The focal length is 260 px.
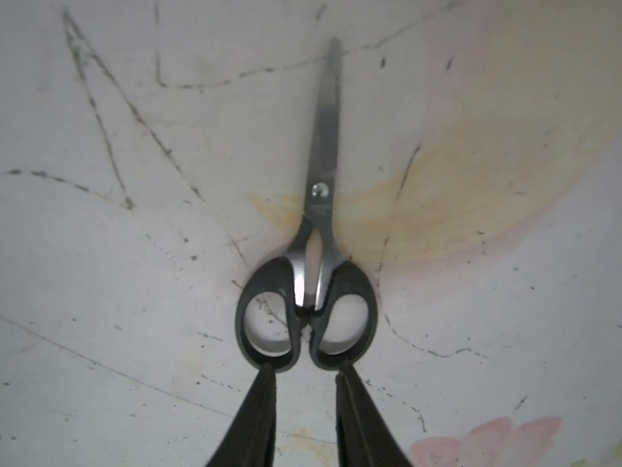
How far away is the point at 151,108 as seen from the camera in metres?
0.074

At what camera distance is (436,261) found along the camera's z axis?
0.108 m

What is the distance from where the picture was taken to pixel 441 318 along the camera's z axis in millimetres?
123

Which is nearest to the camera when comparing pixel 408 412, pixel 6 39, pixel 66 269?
pixel 6 39

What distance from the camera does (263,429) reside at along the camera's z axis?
7.1 centimetres

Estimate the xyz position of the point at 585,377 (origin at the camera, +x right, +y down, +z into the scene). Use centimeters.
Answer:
(15.7, 7.7, 15.6)

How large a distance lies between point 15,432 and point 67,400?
0.125 feet

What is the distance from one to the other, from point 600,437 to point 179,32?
32.0cm

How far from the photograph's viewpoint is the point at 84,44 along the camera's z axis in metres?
0.066

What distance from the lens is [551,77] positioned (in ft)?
0.270

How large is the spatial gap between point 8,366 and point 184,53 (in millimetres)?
144

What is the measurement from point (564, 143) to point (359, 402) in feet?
0.346

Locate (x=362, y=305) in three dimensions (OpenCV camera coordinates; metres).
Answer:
(0.022, 0.029, 0.115)

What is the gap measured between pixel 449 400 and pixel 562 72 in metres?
0.152

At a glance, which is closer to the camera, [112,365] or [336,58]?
[336,58]

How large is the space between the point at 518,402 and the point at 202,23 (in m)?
0.229

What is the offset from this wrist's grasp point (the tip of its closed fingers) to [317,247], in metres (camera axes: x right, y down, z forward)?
(0.005, -0.044, 0.003)

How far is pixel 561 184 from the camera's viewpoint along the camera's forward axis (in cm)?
9.9

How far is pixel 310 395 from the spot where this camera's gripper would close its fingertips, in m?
0.052

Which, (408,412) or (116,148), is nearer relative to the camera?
(116,148)

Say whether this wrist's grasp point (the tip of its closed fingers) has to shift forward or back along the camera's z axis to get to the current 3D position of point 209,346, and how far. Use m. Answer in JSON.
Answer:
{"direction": "forward", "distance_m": 0.020}

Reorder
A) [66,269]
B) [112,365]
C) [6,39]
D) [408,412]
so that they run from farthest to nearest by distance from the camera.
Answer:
[408,412] > [112,365] > [66,269] > [6,39]

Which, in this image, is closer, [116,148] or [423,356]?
[116,148]

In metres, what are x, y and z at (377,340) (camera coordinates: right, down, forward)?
(0.031, 0.047, 0.125)

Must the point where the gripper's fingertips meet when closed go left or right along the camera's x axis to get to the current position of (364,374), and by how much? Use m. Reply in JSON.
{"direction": "right", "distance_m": 0.029}

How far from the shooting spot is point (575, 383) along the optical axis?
0.516ft

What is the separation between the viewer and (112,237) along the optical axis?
9.0cm
